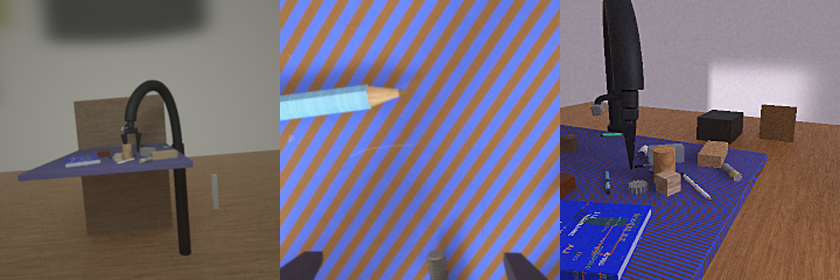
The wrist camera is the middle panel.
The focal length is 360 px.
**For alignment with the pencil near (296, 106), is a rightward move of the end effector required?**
No

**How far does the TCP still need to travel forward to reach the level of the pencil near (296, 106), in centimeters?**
1.0 centimeters

